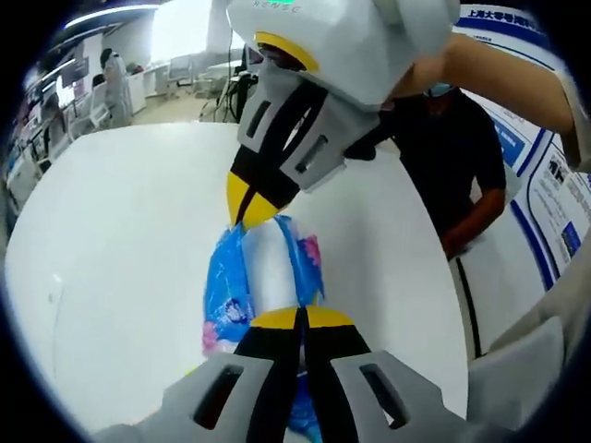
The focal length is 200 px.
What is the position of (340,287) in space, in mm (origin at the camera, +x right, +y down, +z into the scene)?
(39, 71, 193)

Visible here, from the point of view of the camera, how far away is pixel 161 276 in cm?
15.8

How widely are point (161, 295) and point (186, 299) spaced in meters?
0.030

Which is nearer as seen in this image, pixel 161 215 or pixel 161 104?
pixel 161 215

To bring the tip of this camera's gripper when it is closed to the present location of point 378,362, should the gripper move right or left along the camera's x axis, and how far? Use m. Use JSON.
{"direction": "right", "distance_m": 0.029}

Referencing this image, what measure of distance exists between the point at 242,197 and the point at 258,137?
4.4 centimetres

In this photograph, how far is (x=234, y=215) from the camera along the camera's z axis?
0.485 ft

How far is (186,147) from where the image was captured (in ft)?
1.014

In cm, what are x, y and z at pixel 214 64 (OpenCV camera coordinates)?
(-166.5, -293.8, 251.3)

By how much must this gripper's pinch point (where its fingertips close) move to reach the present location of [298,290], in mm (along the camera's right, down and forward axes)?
(0, 0, 8)

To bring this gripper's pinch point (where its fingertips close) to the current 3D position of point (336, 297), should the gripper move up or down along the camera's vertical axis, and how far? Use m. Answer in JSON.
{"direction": "down", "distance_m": 0.029}

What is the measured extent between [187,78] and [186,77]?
0.108ft

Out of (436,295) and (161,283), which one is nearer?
(161,283)

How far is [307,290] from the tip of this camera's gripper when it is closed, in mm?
10

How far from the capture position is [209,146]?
0.319m

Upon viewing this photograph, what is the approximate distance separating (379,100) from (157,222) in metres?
0.258

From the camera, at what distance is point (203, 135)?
1.132 ft

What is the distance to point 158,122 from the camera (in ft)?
6.494

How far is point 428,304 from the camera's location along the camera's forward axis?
0.192 metres

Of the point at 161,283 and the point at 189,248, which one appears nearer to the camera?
the point at 161,283

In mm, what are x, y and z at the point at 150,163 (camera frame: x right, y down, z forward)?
(-275, -101, 263)

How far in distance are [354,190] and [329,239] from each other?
113 millimetres

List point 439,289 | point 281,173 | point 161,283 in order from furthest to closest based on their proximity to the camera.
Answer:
point 439,289 → point 161,283 → point 281,173

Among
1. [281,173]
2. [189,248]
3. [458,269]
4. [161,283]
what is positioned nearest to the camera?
[281,173]

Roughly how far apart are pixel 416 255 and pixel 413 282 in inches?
1.89

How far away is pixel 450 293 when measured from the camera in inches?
8.11

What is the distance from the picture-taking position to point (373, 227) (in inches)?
10.21
